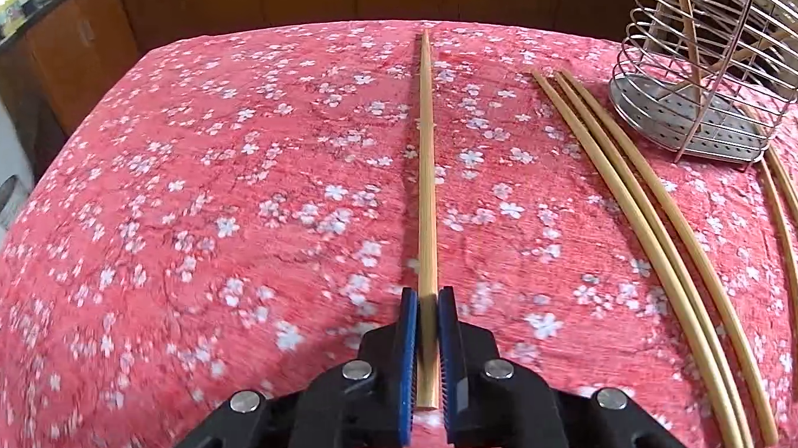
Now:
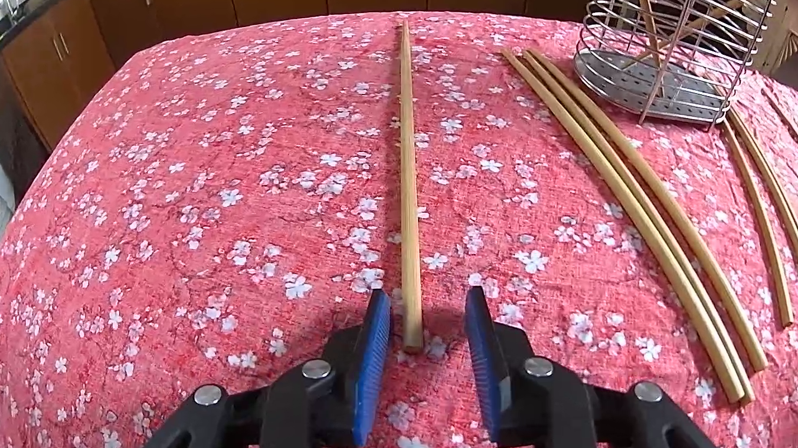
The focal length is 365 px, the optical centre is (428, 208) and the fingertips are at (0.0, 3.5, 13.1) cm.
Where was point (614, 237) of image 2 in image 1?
[638, 299]
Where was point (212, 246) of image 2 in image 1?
[205, 281]
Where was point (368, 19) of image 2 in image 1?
[391, 28]
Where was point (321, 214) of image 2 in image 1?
[319, 256]
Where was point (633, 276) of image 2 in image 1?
[653, 344]
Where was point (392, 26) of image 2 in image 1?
[415, 37]
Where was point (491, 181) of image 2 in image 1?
[510, 229]
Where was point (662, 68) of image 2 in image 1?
[704, 103]
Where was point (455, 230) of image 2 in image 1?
[464, 287]
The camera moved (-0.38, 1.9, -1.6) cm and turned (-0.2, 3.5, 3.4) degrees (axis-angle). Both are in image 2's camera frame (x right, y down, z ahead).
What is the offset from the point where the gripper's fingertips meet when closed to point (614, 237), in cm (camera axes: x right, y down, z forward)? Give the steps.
Match in image 1: (638, 299)
Lens distortion: too large to triangulate
Estimated depth ≈ 15.1 cm
Right of the camera ≈ 8.5 cm
Down from the camera ≈ 1.3 cm
Offset = (right, down, depth) - fingertips = (8.5, 1.3, 15.1) - (0.0, 3.5, 13.1) = (8.5, -2.2, 2.0) cm
Between the fingers? no
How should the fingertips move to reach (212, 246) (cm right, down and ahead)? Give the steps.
Match in image 1: (205, 281)
Lens distortion: too large to triangulate
Estimated depth ≈ 14.2 cm
Right of the camera ≈ -9.6 cm
Down from the camera ≈ 1.7 cm
Offset = (right, down, depth) - fingertips = (-9.6, 1.7, 14.2) - (0.0, 3.5, 13.1) = (-9.6, -1.8, 1.1) cm
Between the fingers? no
